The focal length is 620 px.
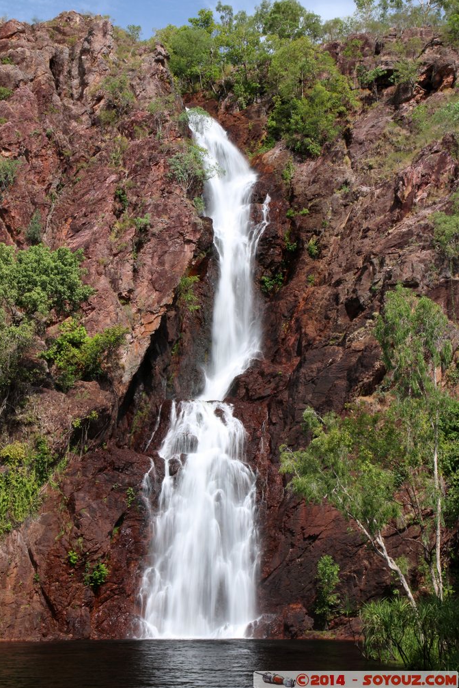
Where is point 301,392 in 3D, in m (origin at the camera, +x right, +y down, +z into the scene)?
(3.92, 2.63, 33.46)

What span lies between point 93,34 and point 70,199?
19004mm

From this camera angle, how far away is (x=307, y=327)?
3781 centimetres

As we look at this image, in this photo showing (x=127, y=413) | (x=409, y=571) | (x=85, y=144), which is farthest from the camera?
(x=85, y=144)

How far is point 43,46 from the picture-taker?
50.0m

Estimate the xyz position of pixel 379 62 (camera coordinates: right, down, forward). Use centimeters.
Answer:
(1348, -2531, 5540)

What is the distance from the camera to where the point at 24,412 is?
3042 centimetres

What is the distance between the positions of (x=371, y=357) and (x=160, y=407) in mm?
12082

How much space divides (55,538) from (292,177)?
33.0 m

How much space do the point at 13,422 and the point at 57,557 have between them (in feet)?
23.5

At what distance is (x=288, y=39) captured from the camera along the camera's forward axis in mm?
66383

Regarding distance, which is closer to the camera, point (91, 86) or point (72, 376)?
point (72, 376)

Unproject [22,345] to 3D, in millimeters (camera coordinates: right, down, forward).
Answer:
(-10239, 68, 30548)

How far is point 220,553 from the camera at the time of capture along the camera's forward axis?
28.8 metres

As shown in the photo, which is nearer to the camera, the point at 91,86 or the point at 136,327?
the point at 136,327

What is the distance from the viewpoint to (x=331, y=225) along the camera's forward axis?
1718 inches

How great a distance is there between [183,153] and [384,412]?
29.1m

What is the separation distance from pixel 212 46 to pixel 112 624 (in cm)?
6194

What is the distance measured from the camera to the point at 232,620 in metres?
26.9

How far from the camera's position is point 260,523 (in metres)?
30.0

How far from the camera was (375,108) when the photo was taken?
5155cm

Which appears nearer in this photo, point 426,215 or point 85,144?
point 426,215

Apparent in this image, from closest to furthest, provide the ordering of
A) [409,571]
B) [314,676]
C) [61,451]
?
[314,676], [409,571], [61,451]
